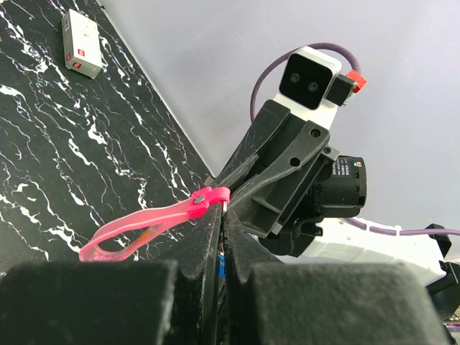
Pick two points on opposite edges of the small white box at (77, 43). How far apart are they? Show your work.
Actual span ≈ 6.2 cm
Edge pixels: (64, 45), (98, 42)
Span in pixels = √((98 - 64)² + (45 - 42)²) = 34 px
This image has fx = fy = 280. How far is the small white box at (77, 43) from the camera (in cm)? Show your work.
Distance from the camera = focal length × actual span / span in pixels = 280 × 6.2 / 34 = 51.1 cm
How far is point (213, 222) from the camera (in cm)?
11.3
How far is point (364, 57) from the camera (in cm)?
56.1
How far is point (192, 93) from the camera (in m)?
0.718
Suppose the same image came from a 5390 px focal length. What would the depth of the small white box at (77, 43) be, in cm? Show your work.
Distance from the camera = focal length × actual span / span in pixels = 5390 × 6.2 / 34 = 982.9 cm
